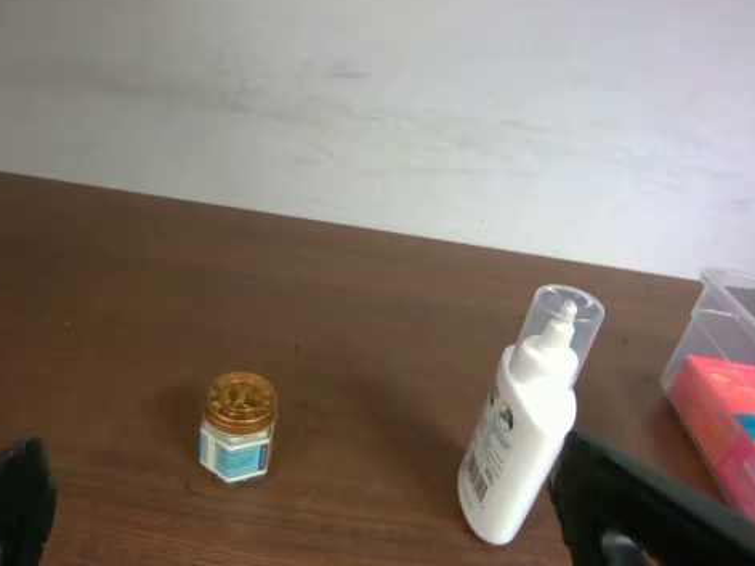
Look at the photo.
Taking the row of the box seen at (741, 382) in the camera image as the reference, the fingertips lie below it.
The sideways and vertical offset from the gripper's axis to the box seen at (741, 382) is 284 mm right and 137 mm down.
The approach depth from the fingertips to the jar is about 137 mm.
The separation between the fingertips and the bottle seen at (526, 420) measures 170 mm.
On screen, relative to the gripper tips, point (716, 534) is lower.
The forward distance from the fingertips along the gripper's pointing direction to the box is 203 mm.
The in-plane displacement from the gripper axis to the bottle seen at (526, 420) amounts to 97 mm right and 86 mm down.
